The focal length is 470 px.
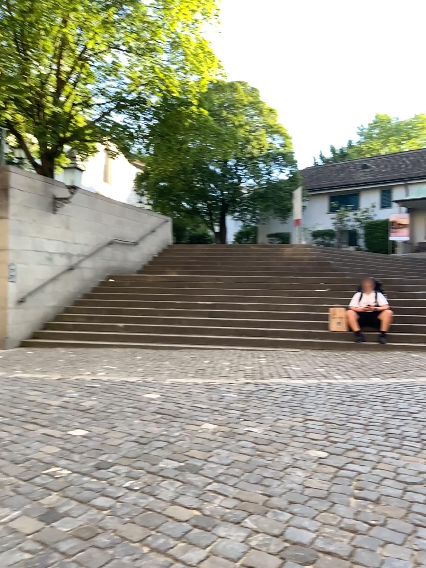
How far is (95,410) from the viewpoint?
4.68 meters

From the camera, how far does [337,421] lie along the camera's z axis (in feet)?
13.8

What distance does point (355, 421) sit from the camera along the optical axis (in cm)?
420

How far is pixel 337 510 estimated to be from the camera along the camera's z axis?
8.39 feet

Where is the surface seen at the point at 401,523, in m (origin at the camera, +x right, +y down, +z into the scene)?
(0.97, 1.25, 2.40)

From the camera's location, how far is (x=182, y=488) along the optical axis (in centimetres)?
285

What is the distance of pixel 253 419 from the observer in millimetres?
4336

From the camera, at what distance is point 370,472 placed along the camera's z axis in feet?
9.96

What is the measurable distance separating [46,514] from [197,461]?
1.06m

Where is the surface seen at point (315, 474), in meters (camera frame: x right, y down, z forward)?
(0.66, 1.26, 3.03)

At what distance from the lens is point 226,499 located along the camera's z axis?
2.69 meters

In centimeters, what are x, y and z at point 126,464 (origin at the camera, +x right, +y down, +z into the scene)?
(-59, 128, 325)

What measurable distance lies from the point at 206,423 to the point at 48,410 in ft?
5.48

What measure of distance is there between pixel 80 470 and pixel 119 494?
1.67 feet

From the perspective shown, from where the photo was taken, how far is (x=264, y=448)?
11.6 ft
